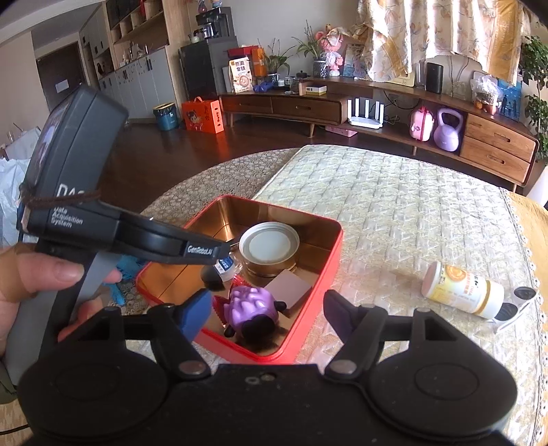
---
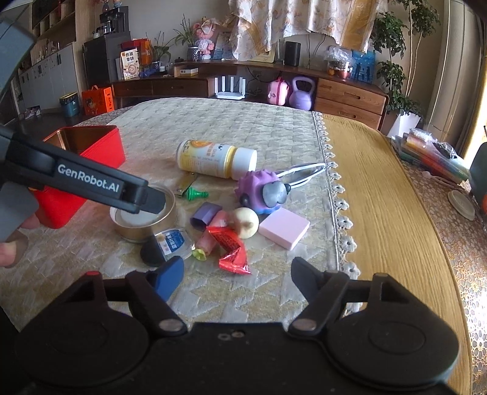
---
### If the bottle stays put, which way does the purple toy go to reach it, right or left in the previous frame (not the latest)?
right

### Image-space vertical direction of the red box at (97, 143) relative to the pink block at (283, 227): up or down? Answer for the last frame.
up

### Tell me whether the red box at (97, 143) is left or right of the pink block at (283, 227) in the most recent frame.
left

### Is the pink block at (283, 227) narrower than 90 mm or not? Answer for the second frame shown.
yes

